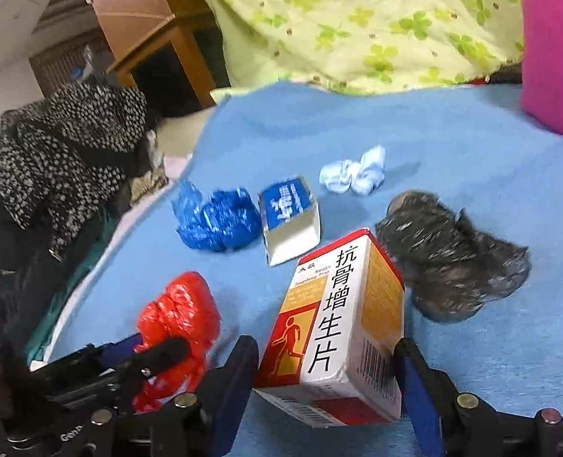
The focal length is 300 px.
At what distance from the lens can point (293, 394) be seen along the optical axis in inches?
3.96

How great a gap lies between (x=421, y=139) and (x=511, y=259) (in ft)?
0.925

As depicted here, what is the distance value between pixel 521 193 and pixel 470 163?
0.075 meters

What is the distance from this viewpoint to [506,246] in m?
0.144

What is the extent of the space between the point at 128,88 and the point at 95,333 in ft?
2.958

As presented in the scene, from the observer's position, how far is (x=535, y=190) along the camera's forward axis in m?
0.219

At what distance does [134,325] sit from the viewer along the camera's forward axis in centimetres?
31.9

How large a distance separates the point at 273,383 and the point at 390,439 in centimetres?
9.3

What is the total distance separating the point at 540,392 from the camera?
0.106 metres

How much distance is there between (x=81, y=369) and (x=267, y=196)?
242 millimetres

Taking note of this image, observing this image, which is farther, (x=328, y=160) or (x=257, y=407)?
(x=328, y=160)

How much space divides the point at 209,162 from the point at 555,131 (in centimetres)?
65.6

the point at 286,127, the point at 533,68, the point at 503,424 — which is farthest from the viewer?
the point at 286,127

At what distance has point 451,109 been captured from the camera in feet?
1.385

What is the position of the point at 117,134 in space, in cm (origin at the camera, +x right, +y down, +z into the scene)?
(-49.1, -28.7, 76.6)

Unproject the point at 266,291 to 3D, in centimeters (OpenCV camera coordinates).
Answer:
(-1.4, 5.7, 27.0)

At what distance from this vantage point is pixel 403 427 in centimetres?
13.4

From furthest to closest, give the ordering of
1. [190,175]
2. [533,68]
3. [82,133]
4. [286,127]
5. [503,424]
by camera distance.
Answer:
[82,133], [190,175], [286,127], [533,68], [503,424]

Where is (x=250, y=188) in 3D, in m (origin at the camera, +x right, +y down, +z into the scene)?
(-0.047, -0.060, 0.451)

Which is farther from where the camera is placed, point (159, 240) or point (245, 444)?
point (159, 240)

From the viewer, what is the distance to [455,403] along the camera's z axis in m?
0.065

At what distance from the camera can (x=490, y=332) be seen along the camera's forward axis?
152 millimetres

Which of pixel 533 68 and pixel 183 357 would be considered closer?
pixel 183 357
